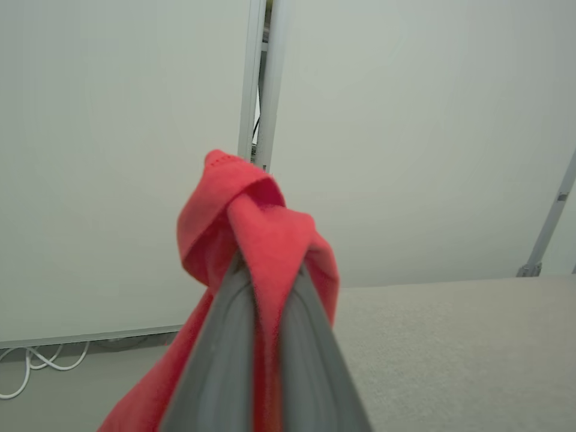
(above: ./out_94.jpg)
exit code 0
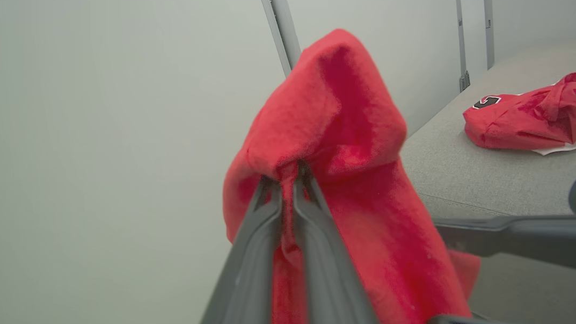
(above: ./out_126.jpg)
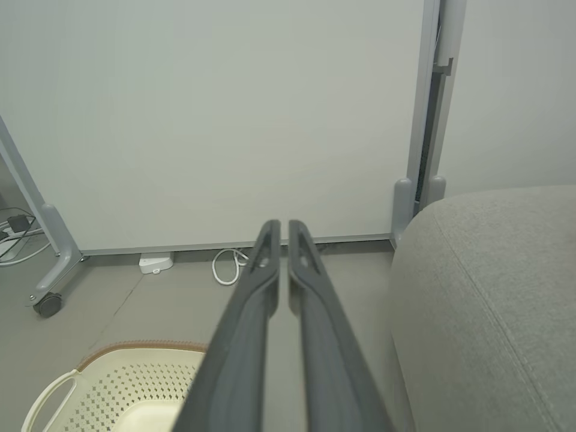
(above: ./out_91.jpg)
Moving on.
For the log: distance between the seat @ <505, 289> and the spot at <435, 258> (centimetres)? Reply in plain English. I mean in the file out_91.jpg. The actual distance between the seat @ <505, 289> and the spot at <435, 258> is close to 9.1 cm.
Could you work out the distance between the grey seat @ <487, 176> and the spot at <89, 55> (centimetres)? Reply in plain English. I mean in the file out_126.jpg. The real-world distance between the grey seat @ <487, 176> and the spot at <89, 55> is approximately 70.1 cm.
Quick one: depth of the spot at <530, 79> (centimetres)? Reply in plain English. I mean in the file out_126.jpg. The z-distance from the camera to the spot at <530, 79> is 63.0 cm.
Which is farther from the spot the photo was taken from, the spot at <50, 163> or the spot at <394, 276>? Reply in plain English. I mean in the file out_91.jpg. Out of the spot at <50, 163> and the spot at <394, 276>, the one further from the camera is the spot at <50, 163>.
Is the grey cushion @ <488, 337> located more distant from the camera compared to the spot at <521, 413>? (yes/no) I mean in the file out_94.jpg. Yes.
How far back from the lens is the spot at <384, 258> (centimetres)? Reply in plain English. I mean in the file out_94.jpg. The picture puts the spot at <384, 258> at a depth of 87.9 cm.
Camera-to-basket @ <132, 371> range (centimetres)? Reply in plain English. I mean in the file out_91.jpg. The range from the camera to the basket @ <132, 371> is 50.6 cm.
